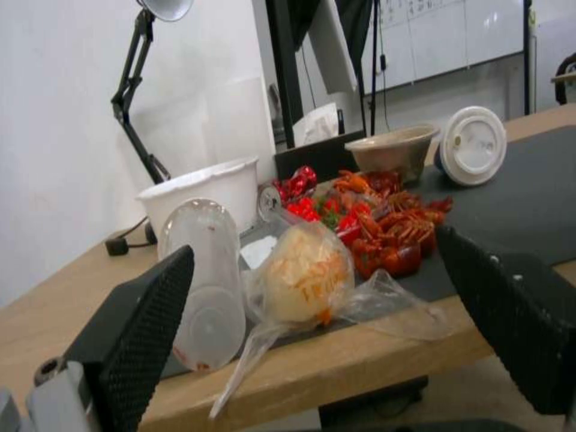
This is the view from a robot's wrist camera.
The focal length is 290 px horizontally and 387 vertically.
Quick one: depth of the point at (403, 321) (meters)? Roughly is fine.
0.22 meters or so.

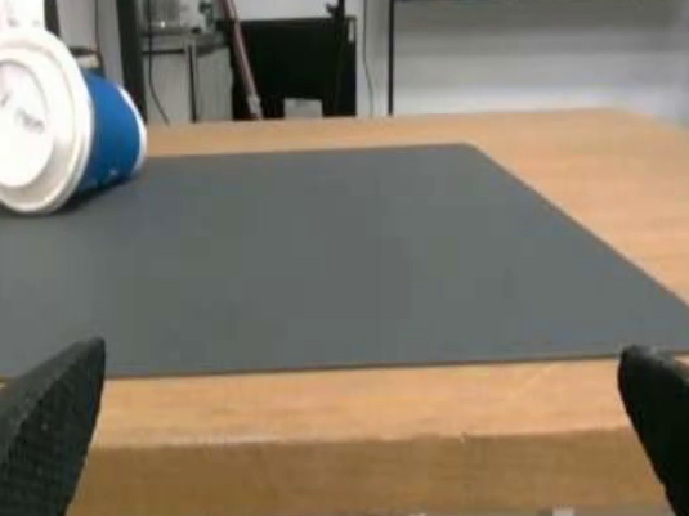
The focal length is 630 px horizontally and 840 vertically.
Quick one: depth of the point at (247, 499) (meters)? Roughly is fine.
0.17 meters or so.

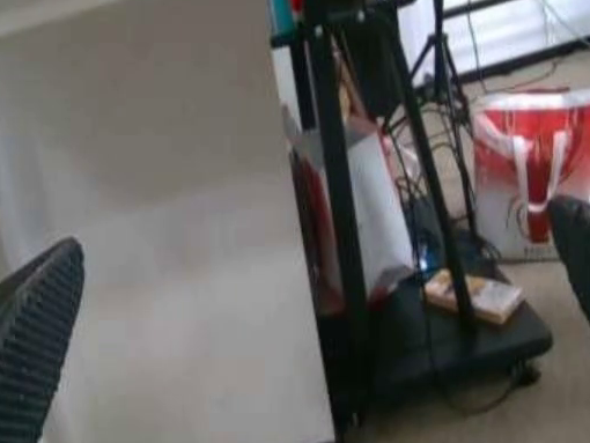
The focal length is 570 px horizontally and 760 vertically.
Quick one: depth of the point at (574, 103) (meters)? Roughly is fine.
1.31 meters or so.

